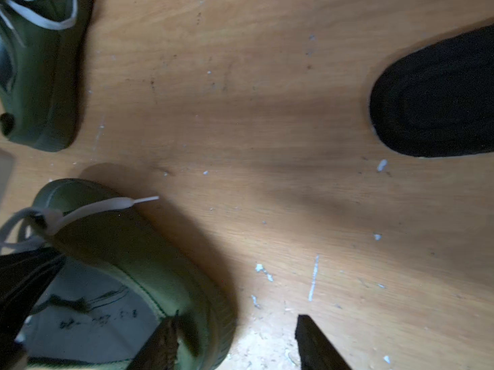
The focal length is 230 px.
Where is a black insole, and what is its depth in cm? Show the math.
Position in the image: (461, 98)
Edge pixels: (455, 36), (476, 153)
Size in pixels = √((476 − 455)² + (153 − 36)²) = 119 px
Physical size ≈ 6.5 cm
Depth = focal length × physical size / size in pixels = 230 × 6.5 / 119 = 12.6 cm
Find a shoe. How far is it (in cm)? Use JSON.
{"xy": [25, 37], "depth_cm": 24.0}
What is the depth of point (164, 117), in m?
0.231
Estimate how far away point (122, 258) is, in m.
0.163
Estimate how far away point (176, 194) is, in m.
0.218
